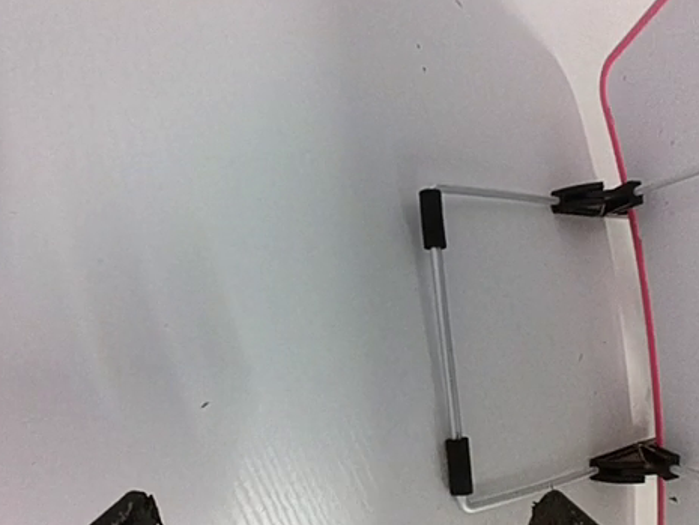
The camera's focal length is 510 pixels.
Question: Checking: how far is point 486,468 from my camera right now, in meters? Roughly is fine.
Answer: 0.22 m

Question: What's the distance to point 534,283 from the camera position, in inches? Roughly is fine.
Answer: 10 in

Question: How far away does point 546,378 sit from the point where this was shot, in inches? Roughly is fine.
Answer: 10 in

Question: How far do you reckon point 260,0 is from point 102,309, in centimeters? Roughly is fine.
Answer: 16 cm

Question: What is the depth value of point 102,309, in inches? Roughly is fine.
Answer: 7 in

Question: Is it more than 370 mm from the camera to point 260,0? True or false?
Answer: false

